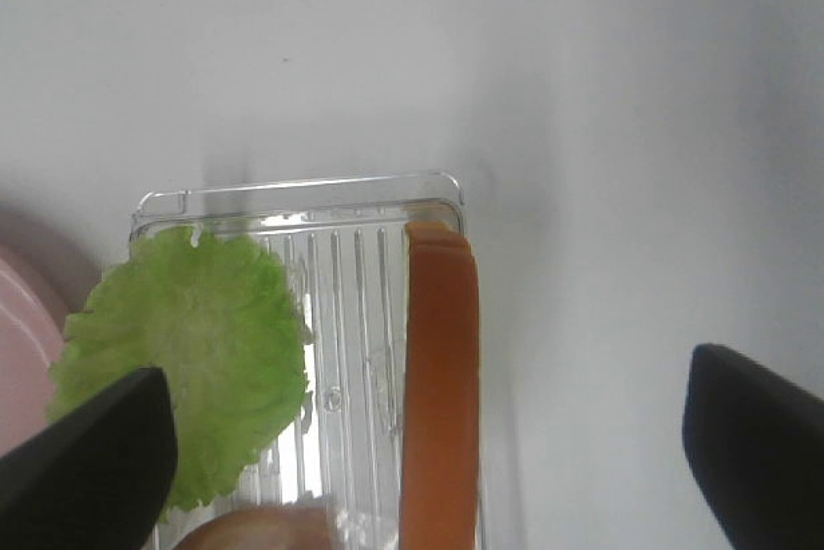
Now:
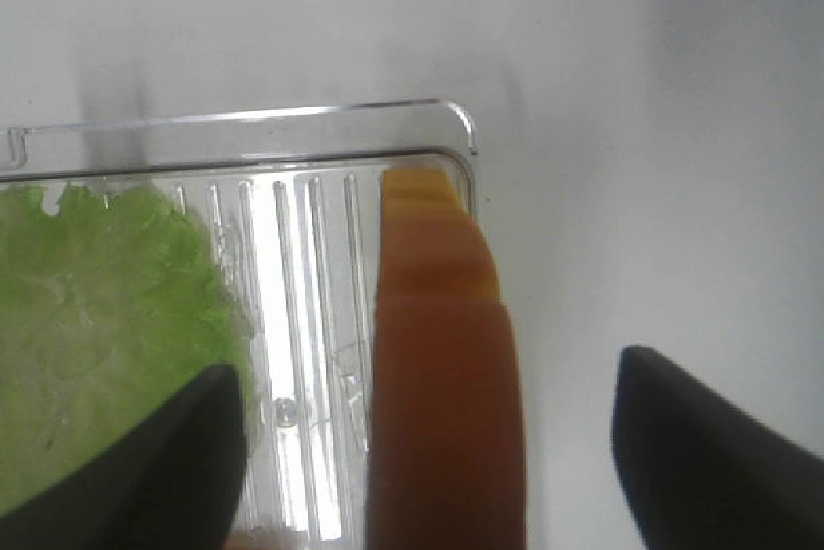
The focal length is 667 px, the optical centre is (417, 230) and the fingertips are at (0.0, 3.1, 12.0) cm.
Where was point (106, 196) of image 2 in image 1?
[220, 240]
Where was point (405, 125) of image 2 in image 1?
[419, 189]
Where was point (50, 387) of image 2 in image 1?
[178, 367]
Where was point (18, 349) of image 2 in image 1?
[162, 337]
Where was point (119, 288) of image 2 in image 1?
[225, 303]
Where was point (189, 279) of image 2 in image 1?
[269, 300]
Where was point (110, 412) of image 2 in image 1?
[212, 392]
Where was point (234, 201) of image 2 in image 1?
[303, 245]
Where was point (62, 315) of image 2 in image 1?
[190, 317]
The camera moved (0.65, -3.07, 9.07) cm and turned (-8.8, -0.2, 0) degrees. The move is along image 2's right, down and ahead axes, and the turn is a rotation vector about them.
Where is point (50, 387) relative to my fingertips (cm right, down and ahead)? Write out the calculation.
In image 1: (178, 367)
Lens distortion: small
With the camera's turn undone = (178, 367) rotated by (8.8, 0.2, 0) degrees = (185, 263)
Shift in x = 185 - 50 = 135 px
Pixels from centre = 185 - 417 = -232 px
Depth = (focal length * move right - pixels from centre * move ahead) / shift = (667 * 0.65 - (-232) * 9.07) / 135 = (433.55 - (-2104.24)) / 135 = 2537.79 / 135 = 18.8 cm
Right of the camera = (x - centre x) * depth / focal length = (50 - 417) * 18.8 / 667 = -10.3 cm
Down from the camera = (y - centre y) * depth / focal length = (387 - 230) * 18.8 / 667 = 4.4 cm
From the fingertips = (right, down, depth) - fingertips = (-10.3, 4.4, 18.8) - (0.0, 3.1, 12.0) = (-10.3, 1.3, 6.8) cm
Would closing now pinch that exact spot? no
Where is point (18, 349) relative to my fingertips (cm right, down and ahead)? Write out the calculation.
In image 1: (162, 337)
Lens distortion: small
With the camera's turn undone = (162, 337) rotated by (8.8, 0.2, 0) degrees = (168, 234)
Shift in x = 168 - 18 = 150 px
Pixels from centre = 168 - 417 = -249 px
Depth = (focal length * move right - pixels from centre * move ahead) / shift = (667 * 0.65 - (-249) * 9.07) / 150 = (433.55 - (-2258.43)) / 150 = 2691.98 / 150 = 17.9 cm
Right of the camera = (x - centre x) * depth / focal length = (18 - 417) * 17.9 / 667 = -10.7 cm
Down from the camera = (y - centre y) * depth / focal length = (349 - 230) * 17.9 / 667 = 3.2 cm
From the fingertips = (right, down, depth) - fingertips = (-10.7, 3.2, 17.9) - (0.0, 3.1, 12.0) = (-10.7, 0.1, 5.9) cm
Would closing now pinch that exact spot? no
